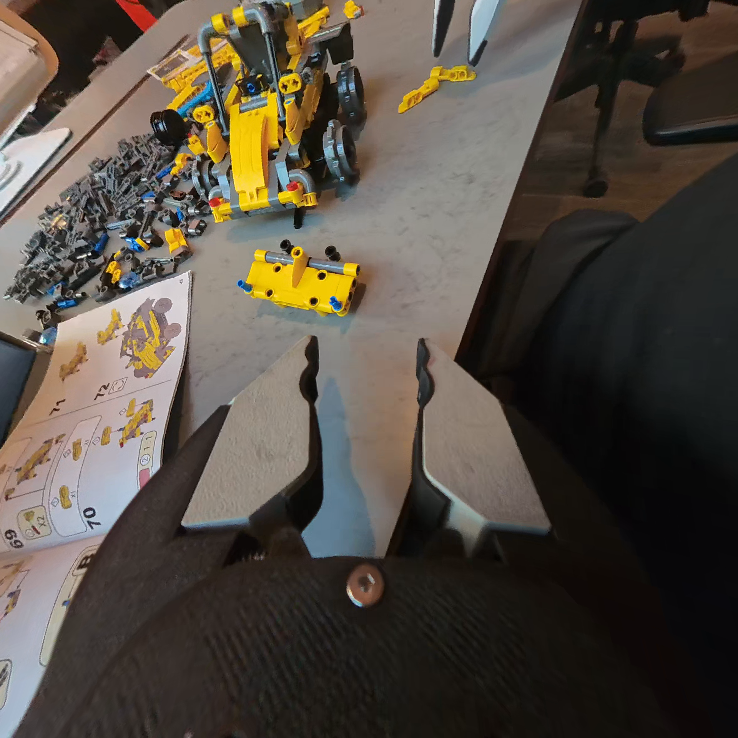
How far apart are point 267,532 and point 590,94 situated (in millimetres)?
1757

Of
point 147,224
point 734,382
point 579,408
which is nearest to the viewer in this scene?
point 734,382

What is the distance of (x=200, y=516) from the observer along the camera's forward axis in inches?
2.50

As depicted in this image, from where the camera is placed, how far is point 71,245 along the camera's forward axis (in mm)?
306

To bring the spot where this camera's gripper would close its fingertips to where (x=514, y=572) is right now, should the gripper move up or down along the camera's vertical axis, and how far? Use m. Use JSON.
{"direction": "down", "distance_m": 0.050}

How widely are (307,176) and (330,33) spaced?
0.103m

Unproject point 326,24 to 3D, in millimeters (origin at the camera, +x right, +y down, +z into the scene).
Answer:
(-53, -424, 382)

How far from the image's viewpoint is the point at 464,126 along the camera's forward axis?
0.772 feet

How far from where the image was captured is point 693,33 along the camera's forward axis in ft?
3.722

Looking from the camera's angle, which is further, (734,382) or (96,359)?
(96,359)

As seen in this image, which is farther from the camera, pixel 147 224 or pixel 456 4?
pixel 456 4

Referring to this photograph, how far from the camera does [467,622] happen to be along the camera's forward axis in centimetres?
4.6

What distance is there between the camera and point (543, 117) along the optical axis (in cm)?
22.6

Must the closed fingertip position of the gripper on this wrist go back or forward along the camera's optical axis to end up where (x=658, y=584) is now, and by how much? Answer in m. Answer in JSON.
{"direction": "back", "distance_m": 0.048}

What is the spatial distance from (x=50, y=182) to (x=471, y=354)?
0.561 m

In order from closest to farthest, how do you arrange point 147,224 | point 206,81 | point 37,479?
1. point 37,479
2. point 147,224
3. point 206,81

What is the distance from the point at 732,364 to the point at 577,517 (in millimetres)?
83

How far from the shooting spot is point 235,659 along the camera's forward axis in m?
0.042

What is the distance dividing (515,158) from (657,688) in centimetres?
25.6

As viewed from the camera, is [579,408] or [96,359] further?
[96,359]

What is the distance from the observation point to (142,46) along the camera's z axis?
547 millimetres

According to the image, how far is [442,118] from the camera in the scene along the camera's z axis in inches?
9.72

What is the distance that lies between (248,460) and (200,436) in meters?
0.017

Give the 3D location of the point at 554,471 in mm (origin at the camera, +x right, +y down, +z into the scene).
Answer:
(43, 24, 73)

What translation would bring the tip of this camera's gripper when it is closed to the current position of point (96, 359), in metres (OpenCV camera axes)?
(-0.205, 0.008, 0.080)

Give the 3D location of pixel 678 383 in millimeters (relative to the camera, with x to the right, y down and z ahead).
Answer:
(108, 5, 108)

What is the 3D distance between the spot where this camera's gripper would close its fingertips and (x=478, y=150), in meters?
0.175
